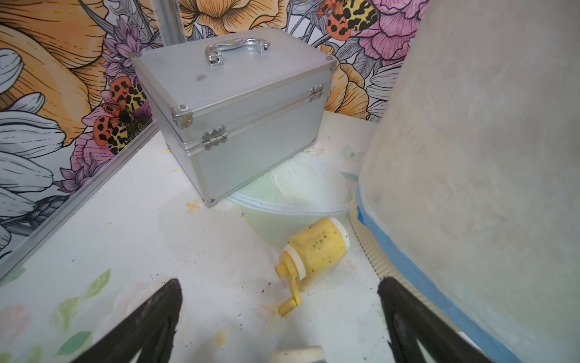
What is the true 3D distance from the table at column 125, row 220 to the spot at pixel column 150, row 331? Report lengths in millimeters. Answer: 299mm
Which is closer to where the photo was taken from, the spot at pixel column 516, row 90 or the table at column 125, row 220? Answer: the spot at pixel column 516, row 90
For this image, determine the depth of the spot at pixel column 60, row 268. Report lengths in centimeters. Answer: 25.9cm
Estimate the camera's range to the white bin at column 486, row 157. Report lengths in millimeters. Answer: 123mm
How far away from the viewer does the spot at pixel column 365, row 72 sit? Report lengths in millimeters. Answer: 450mm
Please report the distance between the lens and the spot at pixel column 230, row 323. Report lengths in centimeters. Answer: 23.8cm
